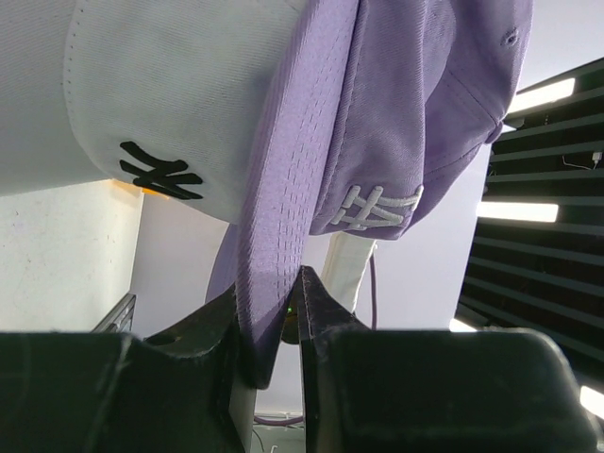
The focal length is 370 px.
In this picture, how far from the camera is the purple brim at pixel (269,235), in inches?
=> about 3.9 inches
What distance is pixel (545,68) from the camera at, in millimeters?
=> about 949 millimeters
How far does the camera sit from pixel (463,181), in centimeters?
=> about 110.6 centimeters
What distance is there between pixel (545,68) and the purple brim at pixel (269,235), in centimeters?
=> about 115.3 centimeters
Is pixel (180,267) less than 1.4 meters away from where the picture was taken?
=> yes
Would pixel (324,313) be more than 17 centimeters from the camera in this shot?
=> no
